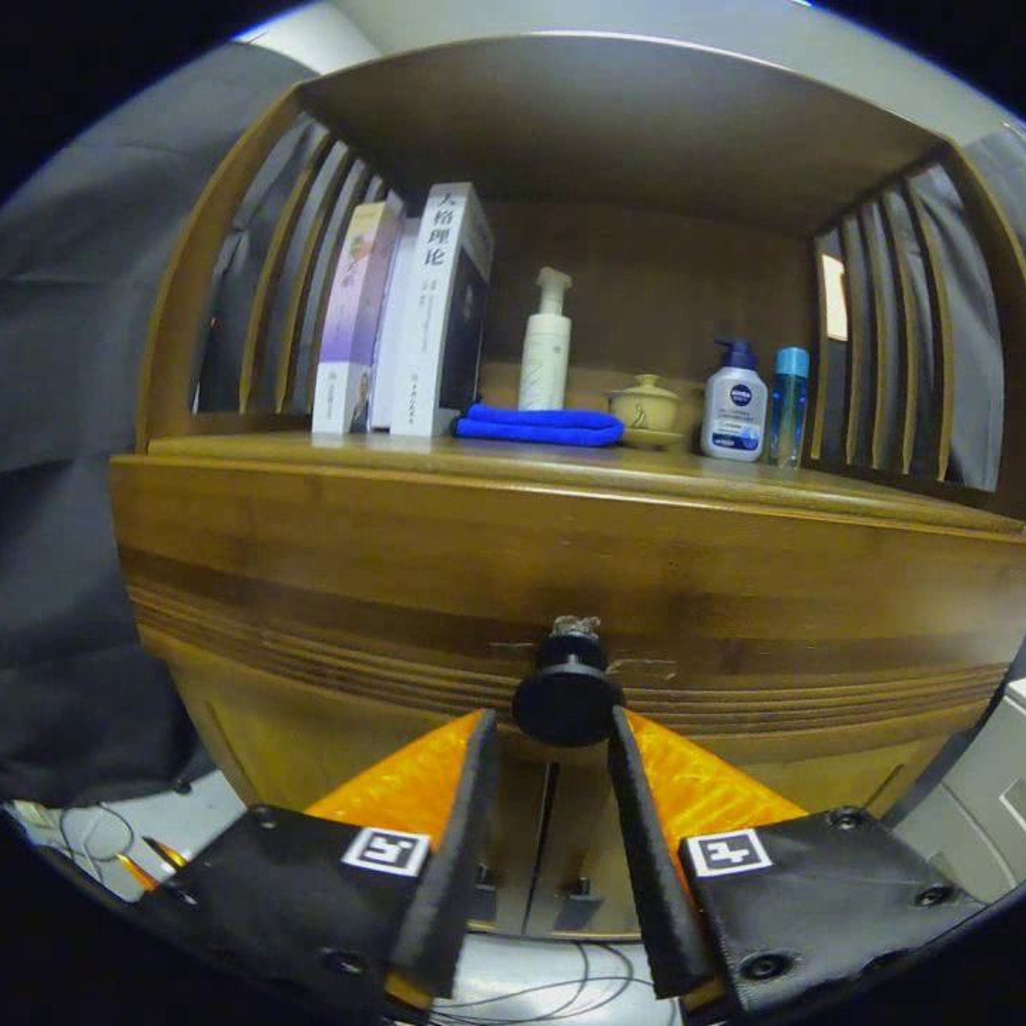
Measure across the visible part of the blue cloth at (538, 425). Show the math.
True size ~ 13.7 cm
Opposite edges: (457, 421), (623, 430)
Apparent size = sqrt((623 - 457)**2 + (430 - 421)**2) = 166 px
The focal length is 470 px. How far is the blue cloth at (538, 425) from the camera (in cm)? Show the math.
Depth = focal length * true size / apparent size = 470 * 13.7 / 166 = 38.8 cm
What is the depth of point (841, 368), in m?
0.454
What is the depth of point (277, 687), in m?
0.224
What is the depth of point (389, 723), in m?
0.221
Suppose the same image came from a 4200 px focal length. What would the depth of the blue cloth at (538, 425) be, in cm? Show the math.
Depth = focal length * true size / apparent size = 4200 * 13.7 / 166 = 346.6 cm
